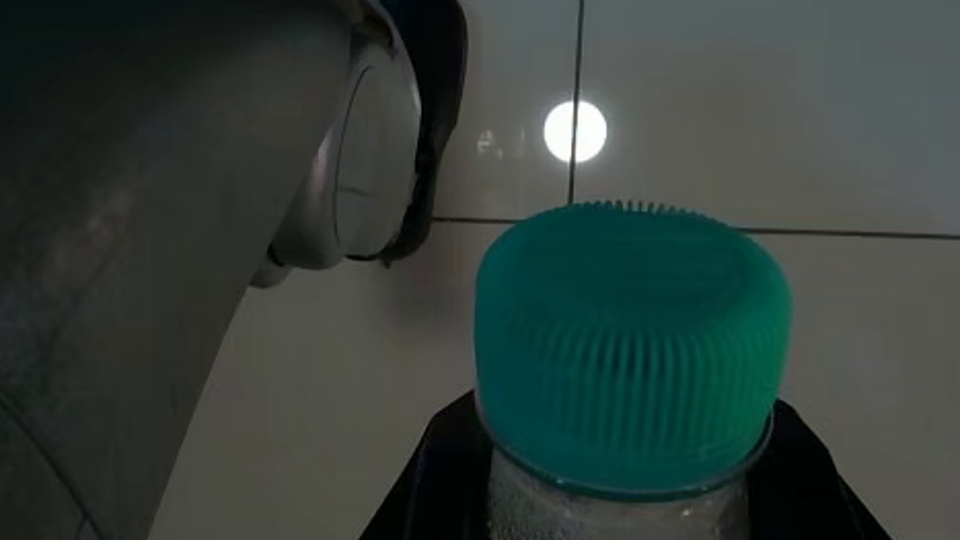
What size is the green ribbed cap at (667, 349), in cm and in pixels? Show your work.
Physical span ≈ 2.8 cm
Opposite edges: (475, 349), (786, 349)
Apparent span = 786 − 475 = 311 px
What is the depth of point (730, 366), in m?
0.069
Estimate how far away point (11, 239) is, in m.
0.095
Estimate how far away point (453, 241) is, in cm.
57.7
